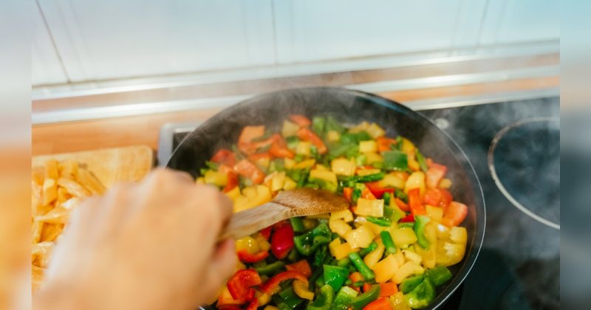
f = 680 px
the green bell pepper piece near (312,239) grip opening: 1.7 cm.
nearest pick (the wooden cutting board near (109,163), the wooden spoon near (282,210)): The wooden spoon.
